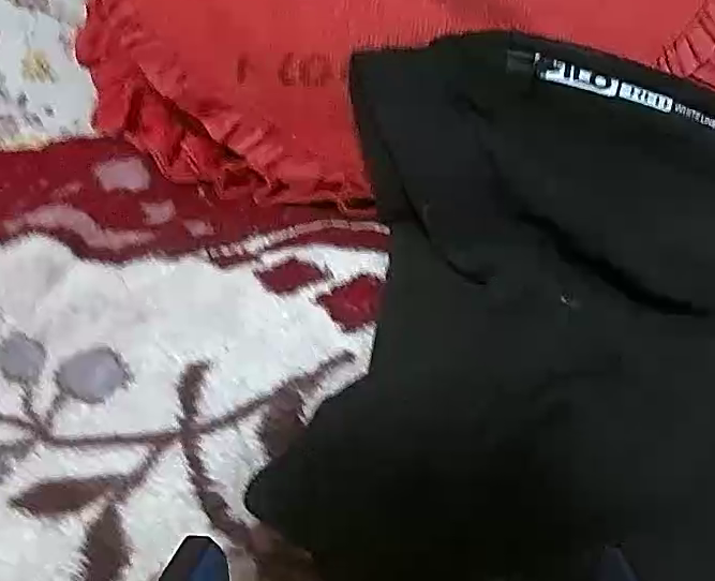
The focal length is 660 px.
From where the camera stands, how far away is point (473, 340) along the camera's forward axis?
0.21 m

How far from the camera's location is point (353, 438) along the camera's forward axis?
0.17 metres

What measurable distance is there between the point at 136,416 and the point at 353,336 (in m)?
0.08

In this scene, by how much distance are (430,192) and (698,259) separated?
11.3cm

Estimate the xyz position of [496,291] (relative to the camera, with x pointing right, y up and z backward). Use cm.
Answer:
(5.1, 0.0, -24.0)

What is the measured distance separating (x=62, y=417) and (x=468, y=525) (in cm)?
13.2

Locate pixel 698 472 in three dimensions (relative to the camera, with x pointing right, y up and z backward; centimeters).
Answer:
(9.5, -4.8, -16.1)

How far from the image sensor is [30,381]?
20.5 cm

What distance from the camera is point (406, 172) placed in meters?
0.27

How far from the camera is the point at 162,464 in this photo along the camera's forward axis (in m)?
0.18

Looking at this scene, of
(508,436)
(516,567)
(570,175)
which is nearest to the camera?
(516,567)

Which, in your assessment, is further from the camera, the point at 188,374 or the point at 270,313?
the point at 270,313

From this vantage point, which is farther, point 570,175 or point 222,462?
point 570,175

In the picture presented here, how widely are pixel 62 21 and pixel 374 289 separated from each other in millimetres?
324

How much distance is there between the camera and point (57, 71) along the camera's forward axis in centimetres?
40.9

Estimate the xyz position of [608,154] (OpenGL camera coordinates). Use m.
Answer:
(0.107, 0.062, -0.271)

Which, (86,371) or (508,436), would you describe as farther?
(86,371)

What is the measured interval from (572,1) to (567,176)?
3.82 inches

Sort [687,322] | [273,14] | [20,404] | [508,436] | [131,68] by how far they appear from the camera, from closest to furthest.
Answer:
[508,436]
[20,404]
[687,322]
[273,14]
[131,68]

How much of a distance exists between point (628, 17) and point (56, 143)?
327 mm

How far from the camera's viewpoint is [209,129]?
0.32 m

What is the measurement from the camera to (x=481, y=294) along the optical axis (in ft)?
0.79

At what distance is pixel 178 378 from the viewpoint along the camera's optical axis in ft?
0.69
